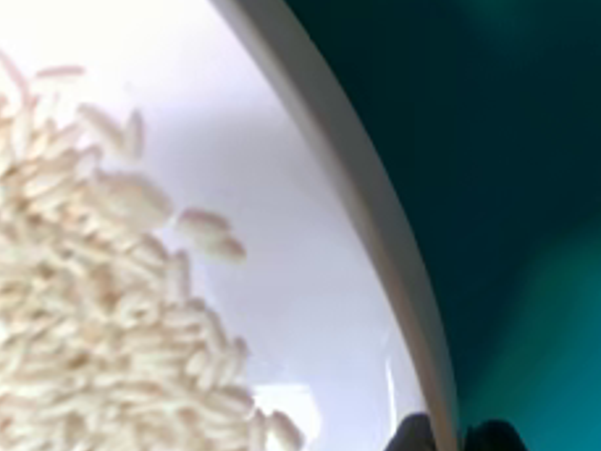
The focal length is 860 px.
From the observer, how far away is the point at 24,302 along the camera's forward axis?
0.15 meters

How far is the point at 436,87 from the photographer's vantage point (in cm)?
10.6

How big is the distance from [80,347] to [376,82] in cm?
7.0

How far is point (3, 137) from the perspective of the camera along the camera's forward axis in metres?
0.14

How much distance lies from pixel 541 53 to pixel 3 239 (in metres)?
0.09

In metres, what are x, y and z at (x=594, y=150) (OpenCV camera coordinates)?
(0.037, -0.009, 0.103)

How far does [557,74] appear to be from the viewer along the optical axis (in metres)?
0.10

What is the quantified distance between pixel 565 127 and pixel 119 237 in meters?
0.07

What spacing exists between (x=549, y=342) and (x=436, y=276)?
1.9 cm

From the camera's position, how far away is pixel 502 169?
0.11m

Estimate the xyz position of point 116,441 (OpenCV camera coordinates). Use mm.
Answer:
(-30, 36, 154)

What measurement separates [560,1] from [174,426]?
0.10 m

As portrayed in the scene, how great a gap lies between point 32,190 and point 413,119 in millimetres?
62

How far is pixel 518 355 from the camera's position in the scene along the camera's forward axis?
121mm

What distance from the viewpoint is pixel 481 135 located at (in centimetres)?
10.7

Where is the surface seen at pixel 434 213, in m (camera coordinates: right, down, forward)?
(0.018, -0.002, 0.115)

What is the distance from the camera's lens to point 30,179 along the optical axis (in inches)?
5.43

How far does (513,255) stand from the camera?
0.375 feet
